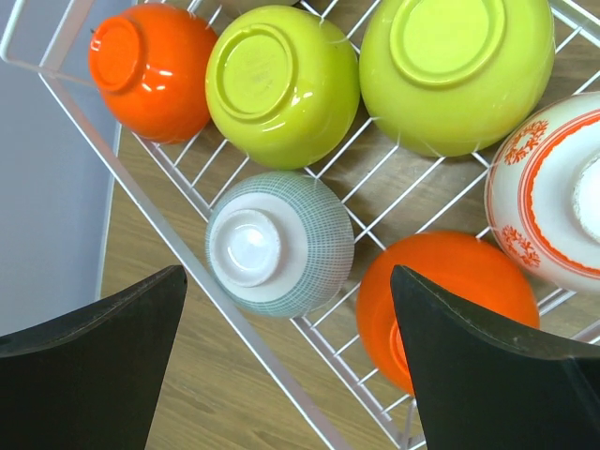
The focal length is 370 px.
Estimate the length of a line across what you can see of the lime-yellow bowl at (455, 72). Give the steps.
Physical size: about 10.1 cm
Opposite edges: (360, 78), (548, 78)
Apparent size = 548 - 360 = 188 px
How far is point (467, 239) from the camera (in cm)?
22.0
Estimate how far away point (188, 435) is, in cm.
40.9
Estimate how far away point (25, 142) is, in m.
0.370
